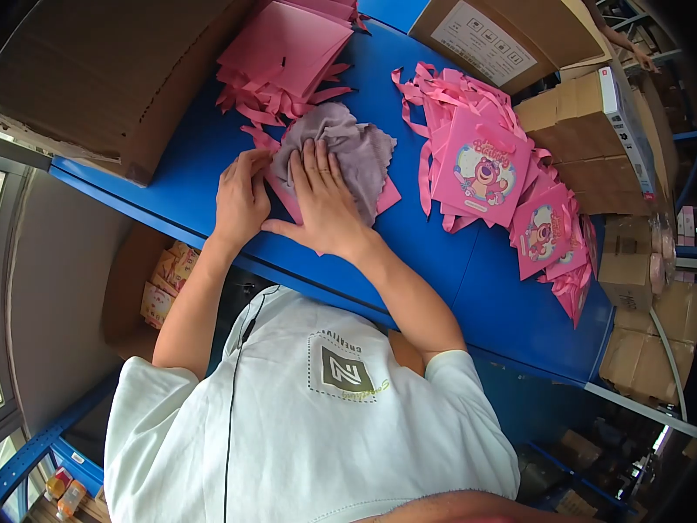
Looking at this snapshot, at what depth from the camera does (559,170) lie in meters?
0.44

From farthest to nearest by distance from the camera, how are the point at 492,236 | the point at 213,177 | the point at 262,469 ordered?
the point at 492,236 → the point at 213,177 → the point at 262,469

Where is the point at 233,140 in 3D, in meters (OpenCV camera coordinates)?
(-0.180, -0.194, 0.366)

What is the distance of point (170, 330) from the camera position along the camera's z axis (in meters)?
0.29

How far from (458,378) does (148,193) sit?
0.54 m

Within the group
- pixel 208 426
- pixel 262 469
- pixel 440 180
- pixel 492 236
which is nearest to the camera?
pixel 262 469

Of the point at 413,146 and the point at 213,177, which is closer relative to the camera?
the point at 213,177

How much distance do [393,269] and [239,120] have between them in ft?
1.11

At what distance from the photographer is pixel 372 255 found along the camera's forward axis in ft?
1.17

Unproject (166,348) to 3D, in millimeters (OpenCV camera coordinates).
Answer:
(-242, 116, 283)

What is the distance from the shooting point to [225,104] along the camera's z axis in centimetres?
36.2

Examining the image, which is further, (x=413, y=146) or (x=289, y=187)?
(x=413, y=146)

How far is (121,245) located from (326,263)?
1065 mm

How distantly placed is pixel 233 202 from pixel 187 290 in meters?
0.13

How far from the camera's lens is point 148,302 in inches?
44.09

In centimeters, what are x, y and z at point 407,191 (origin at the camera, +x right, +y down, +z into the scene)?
(10.1, -11.8, 44.0)

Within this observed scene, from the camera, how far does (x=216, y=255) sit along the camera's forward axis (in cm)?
32.1

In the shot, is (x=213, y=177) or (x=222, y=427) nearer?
(x=222, y=427)

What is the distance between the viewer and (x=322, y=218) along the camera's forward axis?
1.160ft

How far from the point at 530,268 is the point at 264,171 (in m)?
0.56

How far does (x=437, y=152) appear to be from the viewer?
0.40m

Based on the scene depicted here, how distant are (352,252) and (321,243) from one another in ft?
0.14

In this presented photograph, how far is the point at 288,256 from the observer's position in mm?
383
